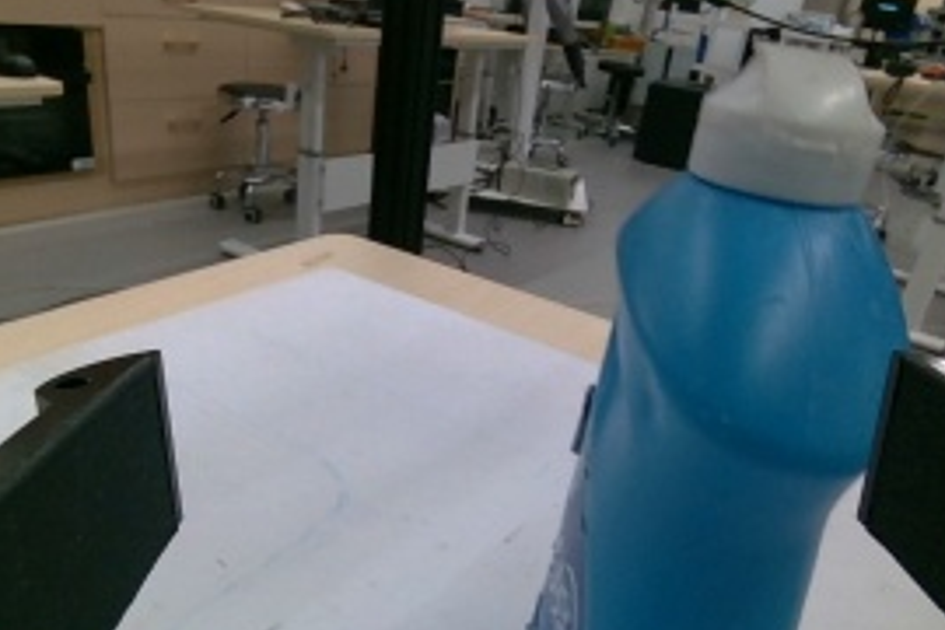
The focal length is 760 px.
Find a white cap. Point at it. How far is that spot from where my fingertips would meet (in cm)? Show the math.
Where the fingertips would meet: pixel (516, 418), depth ≈ 11.4 cm
White cap: pixel (789, 134), depth ≈ 12.8 cm
Forward = object depth - fingertip depth = 12.8 - 11.4 = 1.4 cm
Right of the fingertips ≈ 4.7 cm
Down from the fingertips ≈ -4.7 cm
Distance = √(forward² + right² + down²) = √(1.4² + 4.7² + (-4.7)²) = 6.8 cm
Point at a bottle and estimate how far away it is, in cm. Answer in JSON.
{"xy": [757, 330], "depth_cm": 12.5}
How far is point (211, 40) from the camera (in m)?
2.750
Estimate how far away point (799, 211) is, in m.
0.132
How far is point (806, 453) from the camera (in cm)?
11.8
